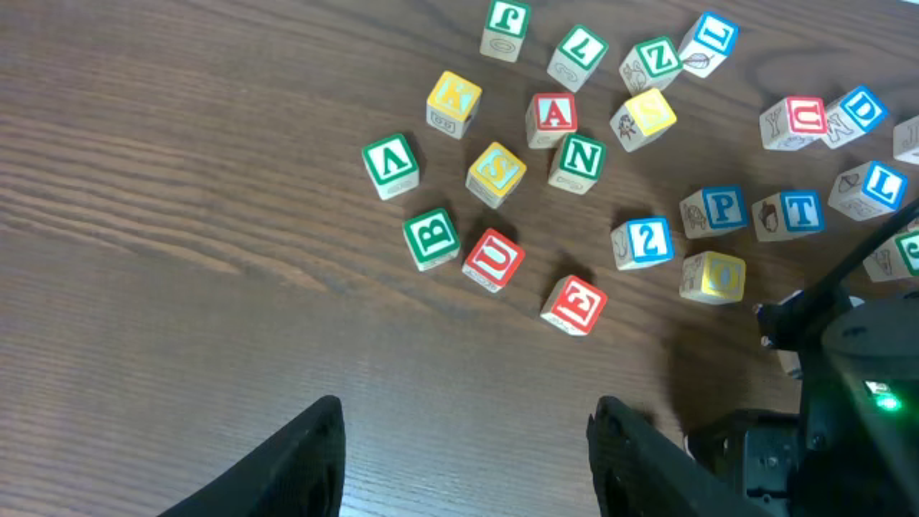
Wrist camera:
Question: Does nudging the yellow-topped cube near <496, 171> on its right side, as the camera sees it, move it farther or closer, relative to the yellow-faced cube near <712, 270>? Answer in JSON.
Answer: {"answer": "farther"}

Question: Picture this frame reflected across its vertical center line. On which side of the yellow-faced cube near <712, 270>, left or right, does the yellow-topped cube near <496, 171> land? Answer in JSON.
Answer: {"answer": "right"}

